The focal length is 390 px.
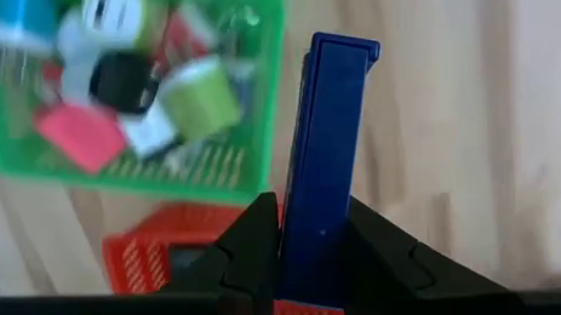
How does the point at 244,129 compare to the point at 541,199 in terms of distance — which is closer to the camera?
the point at 244,129

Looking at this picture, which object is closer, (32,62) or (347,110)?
(347,110)

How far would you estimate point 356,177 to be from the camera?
0.293 m

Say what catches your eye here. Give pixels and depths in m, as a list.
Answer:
- red tray (170, 250): 0.287 m
- green tray (19, 162): 0.235 m
- flat dark blue block (325, 138): 0.085 m

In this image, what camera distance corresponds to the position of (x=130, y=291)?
269 millimetres

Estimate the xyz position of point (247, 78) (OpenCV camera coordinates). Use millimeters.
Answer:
(-19, -46, 227)

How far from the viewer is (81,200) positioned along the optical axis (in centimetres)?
28.8

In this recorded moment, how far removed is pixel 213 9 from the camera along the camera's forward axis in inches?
8.67

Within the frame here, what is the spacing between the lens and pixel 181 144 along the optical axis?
0.748ft

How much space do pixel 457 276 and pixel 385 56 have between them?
0.216 meters

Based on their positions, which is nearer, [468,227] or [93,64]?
[93,64]

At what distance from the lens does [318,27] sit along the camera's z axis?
252mm

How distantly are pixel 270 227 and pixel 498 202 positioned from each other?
0.884 ft

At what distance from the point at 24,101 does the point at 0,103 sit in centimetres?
1.4

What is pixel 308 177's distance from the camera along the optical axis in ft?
0.280

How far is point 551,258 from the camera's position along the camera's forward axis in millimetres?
313

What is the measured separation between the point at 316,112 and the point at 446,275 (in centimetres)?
4.0

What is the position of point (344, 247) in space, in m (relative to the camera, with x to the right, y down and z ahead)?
(0.014, 0.020, 0.088)
